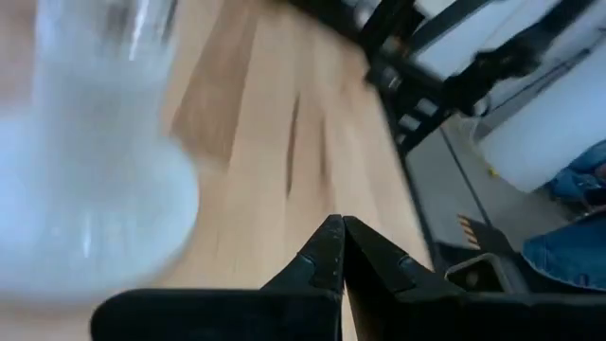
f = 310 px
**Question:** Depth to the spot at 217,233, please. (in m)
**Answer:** ~0.165 m

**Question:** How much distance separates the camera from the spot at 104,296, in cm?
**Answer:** ~12.2 cm

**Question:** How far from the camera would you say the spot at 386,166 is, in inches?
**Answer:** ~12.1 in

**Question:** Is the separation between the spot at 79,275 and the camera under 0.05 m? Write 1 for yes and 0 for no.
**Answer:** 0

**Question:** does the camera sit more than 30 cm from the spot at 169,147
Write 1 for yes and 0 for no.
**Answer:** 0

